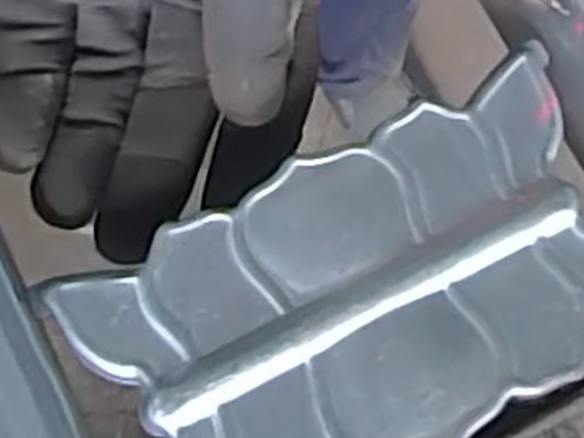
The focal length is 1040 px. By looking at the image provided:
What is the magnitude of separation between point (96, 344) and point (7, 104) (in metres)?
0.071

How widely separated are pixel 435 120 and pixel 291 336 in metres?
0.064

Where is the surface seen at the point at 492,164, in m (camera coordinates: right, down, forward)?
(0.049, -0.013, 0.251)

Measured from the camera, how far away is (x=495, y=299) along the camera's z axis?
0.790 feet

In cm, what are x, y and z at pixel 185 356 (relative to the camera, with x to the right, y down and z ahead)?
(-2.4, 3.1, 24.1)

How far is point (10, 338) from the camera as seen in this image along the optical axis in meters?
0.242

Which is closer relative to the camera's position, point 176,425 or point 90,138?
point 176,425

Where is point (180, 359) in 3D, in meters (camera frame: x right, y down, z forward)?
(-0.025, 0.032, 0.240)

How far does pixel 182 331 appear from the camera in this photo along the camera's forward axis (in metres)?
0.242

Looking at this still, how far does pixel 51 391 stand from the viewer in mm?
238

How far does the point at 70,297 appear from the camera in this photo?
0.246 meters

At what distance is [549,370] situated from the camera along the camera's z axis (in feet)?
0.774

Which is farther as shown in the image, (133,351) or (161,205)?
(161,205)

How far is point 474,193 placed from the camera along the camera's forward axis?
0.249 metres

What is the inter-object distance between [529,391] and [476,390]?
12mm

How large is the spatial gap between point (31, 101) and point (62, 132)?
0.012m

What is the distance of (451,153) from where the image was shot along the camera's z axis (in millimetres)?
252

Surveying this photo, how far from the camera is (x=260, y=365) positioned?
237 millimetres

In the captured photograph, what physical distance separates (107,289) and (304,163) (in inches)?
2.16

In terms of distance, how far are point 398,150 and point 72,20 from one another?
0.340ft
